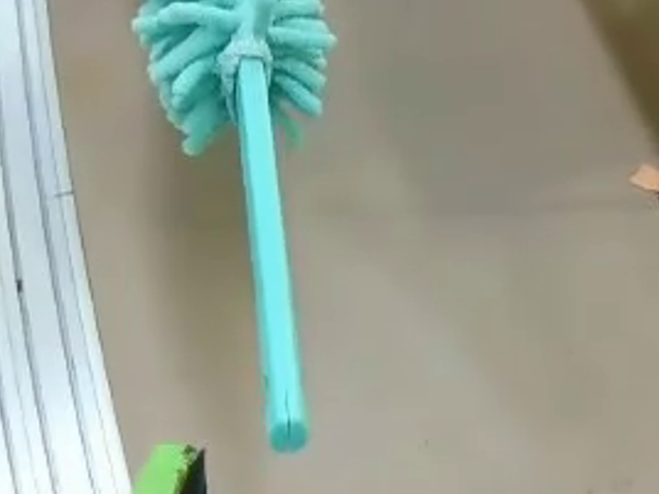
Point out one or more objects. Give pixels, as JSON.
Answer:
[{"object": "handle", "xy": [261, 261]}]

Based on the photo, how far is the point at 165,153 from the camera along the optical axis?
0.612 metres

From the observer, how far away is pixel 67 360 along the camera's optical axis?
2.277ft

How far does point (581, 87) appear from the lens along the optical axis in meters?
0.609

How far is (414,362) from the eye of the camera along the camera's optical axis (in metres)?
0.536

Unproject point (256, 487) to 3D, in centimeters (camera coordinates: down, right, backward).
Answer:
(14.1, -4.3, -51.2)

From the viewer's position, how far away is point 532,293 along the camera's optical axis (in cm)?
54.8

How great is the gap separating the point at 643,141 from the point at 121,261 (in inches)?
14.19

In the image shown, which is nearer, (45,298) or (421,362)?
(421,362)

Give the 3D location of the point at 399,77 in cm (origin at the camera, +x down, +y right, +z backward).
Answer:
(-12.0, 4.9, -62.5)

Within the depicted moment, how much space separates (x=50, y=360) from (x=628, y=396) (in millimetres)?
441

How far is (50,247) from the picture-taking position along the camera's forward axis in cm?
73.7

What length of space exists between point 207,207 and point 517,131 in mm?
215

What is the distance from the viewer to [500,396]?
52.2 centimetres

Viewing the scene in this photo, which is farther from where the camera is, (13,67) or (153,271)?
(13,67)

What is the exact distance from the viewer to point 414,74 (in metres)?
0.625

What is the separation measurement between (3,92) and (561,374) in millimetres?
576
